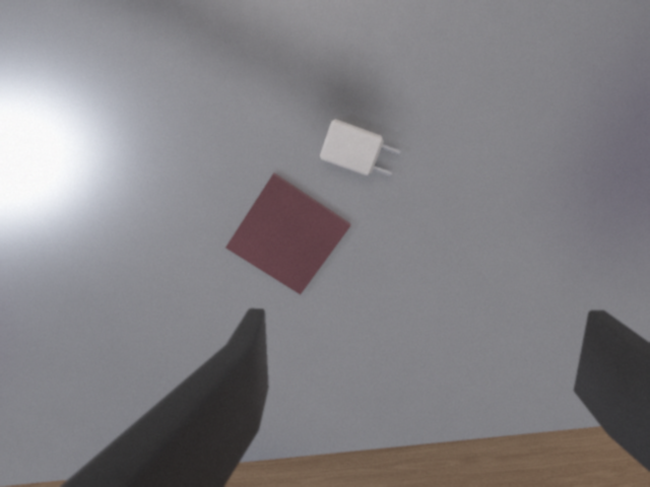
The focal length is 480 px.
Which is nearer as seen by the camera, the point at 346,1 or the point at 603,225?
the point at 346,1

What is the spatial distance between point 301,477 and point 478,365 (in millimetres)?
1007

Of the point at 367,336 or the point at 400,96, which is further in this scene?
the point at 367,336

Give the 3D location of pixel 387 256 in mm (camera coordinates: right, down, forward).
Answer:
(57, 12, 443)

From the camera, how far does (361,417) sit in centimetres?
50.3

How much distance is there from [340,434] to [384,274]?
0.188 m

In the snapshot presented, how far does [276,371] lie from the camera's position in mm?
489

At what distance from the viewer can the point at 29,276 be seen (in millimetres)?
465

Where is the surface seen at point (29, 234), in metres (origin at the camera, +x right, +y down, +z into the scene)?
(-0.275, -0.008, 0.451)

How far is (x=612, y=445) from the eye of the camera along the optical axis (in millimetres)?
1237

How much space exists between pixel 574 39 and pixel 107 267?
17.62 inches

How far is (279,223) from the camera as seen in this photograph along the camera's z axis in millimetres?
428

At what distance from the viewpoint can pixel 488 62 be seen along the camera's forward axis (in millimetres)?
385

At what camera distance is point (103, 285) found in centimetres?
46.5

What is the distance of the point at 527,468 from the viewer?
127.2 centimetres

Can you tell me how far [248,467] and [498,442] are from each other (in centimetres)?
66.4
